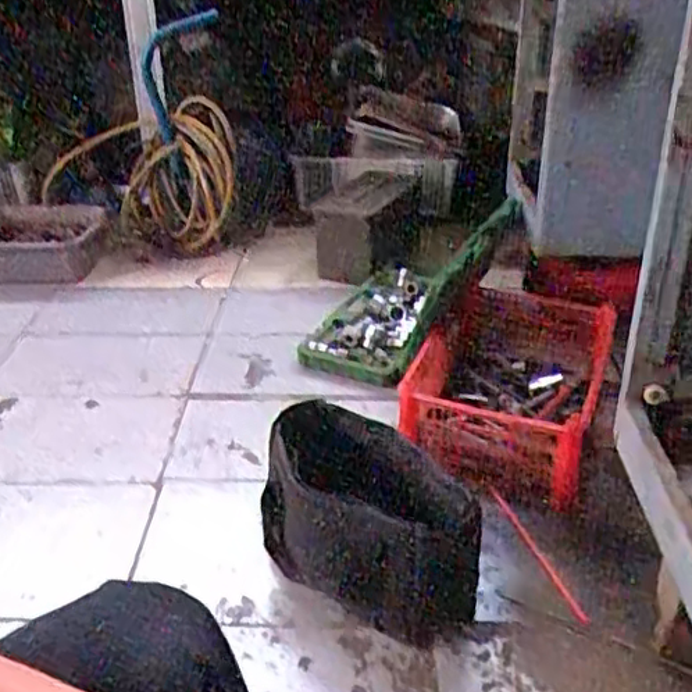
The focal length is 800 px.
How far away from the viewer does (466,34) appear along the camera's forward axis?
171.5 centimetres

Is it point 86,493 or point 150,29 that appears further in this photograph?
point 150,29

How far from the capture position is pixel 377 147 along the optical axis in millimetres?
1937

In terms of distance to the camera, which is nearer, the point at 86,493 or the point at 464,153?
the point at 86,493

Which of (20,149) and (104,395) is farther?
(20,149)

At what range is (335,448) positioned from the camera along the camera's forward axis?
104.2 cm

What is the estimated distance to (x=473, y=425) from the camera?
48.91 inches

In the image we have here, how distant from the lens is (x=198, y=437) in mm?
1353

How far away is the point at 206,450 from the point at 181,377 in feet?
0.90

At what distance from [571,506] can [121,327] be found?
101.2 centimetres

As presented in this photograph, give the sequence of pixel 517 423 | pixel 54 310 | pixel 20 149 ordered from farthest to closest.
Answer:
pixel 20 149 → pixel 54 310 → pixel 517 423

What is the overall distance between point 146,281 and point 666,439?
3.853 ft

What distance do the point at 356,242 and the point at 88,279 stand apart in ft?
2.11

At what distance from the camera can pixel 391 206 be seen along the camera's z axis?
1909 mm

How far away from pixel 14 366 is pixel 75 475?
15.68 inches

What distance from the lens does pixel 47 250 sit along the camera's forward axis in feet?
6.00

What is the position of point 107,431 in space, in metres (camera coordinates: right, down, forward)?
(-0.407, 0.146, 1.355)

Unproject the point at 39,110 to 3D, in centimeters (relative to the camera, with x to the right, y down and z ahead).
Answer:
(-75.1, -57.7, 193.3)

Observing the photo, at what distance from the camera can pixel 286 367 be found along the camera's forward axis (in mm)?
1513

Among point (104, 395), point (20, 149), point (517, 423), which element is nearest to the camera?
point (517, 423)

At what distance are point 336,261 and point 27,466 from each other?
3.173 ft

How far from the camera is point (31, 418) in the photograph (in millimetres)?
1378

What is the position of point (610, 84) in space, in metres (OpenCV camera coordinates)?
(0.344, -0.341, 1.037)
